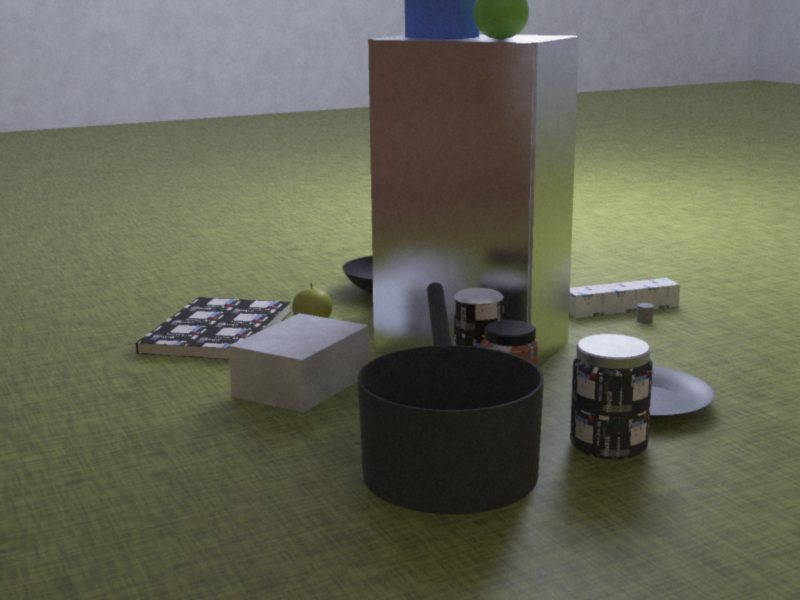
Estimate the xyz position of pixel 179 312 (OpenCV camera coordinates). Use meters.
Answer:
(-0.353, 0.020, 1.716)

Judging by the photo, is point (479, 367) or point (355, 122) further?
point (355, 122)

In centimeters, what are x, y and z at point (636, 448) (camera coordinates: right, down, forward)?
(26.8, 16.8, 121.2)

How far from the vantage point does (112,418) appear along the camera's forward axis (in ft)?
4.42

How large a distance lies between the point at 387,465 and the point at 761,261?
1.20 metres

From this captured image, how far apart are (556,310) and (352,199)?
47.89 inches

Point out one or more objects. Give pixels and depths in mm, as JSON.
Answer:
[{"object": "cap", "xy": [645, 313], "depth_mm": 1684}, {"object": "book", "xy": [211, 327], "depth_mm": 1639}]

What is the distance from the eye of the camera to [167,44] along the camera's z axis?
417.1 cm

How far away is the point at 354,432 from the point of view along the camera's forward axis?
1.30m

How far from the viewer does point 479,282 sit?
57.90 inches

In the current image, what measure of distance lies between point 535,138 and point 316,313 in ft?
1.57

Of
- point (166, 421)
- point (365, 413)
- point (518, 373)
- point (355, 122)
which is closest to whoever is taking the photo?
point (365, 413)

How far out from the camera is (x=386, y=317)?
1559 millimetres

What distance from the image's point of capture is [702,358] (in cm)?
153.3

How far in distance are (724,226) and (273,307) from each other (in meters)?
1.11

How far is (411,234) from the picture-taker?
4.929 feet

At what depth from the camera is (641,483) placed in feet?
3.80

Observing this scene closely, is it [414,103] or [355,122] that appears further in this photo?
[355,122]
